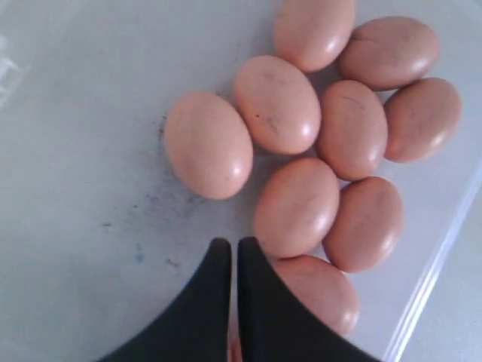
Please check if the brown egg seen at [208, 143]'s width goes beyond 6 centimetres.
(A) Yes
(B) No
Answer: (B) No
